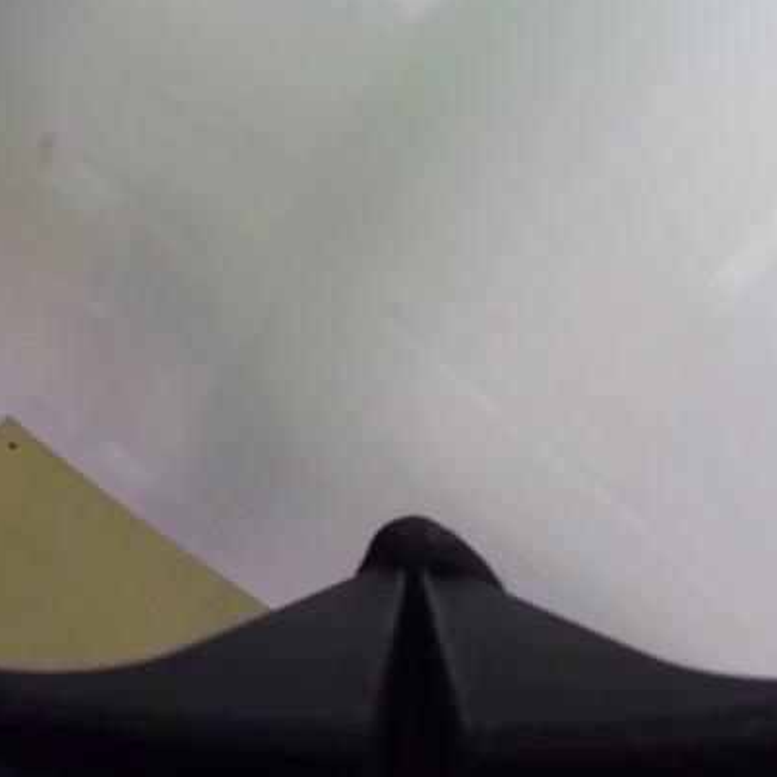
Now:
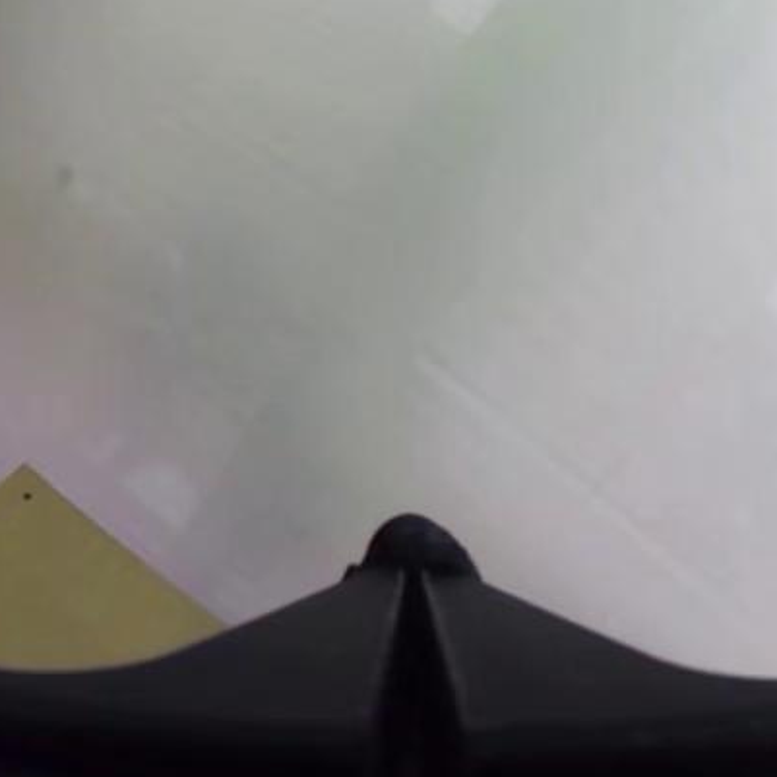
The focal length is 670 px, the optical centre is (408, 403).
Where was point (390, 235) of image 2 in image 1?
[352, 197]
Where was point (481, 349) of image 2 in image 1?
[436, 302]
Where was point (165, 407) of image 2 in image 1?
[140, 364]
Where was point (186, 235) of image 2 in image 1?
[162, 199]
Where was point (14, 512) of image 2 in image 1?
[1, 460]
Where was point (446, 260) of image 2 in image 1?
[404, 220]
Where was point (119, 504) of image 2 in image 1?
[93, 461]
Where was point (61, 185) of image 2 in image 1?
[42, 154]
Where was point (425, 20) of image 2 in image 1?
[387, 1]
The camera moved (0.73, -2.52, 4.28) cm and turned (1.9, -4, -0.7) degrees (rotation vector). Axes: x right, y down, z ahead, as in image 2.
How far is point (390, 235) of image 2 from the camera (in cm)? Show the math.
Match in image 1: (352, 197)
Lens distortion: too large to triangulate
Estimated depth ~ 49.6 cm
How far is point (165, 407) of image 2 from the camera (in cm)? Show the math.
Match in image 1: (140, 364)
Lens distortion: too large to triangulate
Estimated depth ~ 60.5 cm
